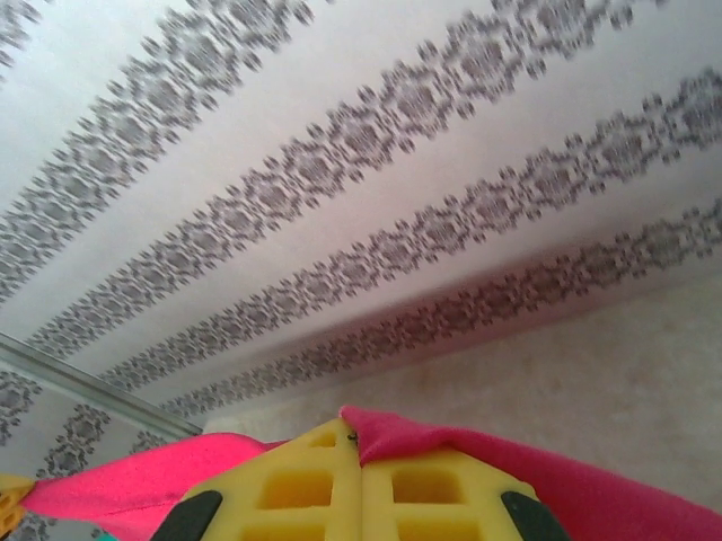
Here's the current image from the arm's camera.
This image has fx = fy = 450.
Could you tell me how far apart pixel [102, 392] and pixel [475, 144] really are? It's about 0.836 m.
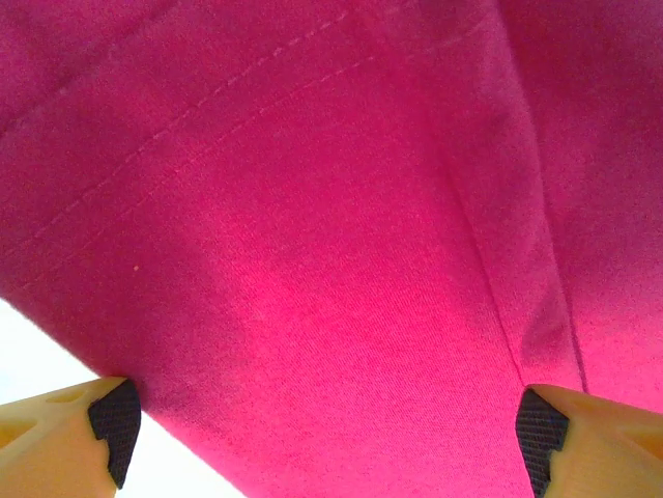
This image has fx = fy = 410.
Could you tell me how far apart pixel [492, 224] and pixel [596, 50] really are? It's about 0.036 m.
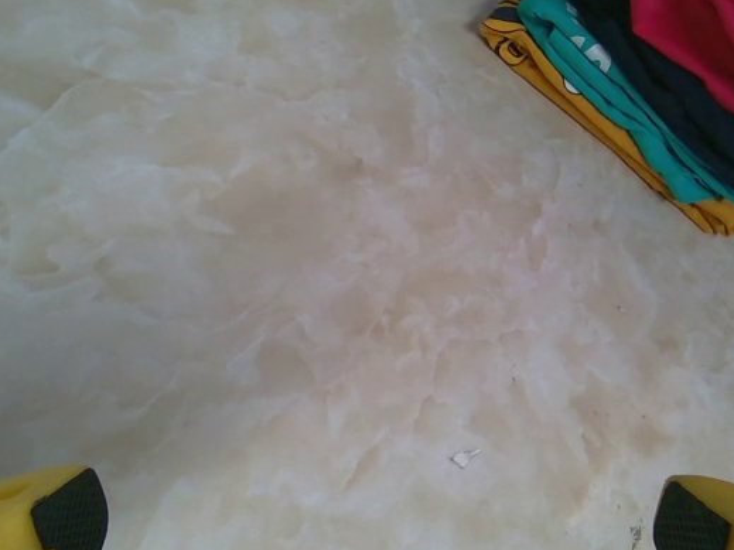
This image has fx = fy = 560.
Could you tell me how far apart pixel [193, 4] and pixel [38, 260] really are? It's about 0.166 m.
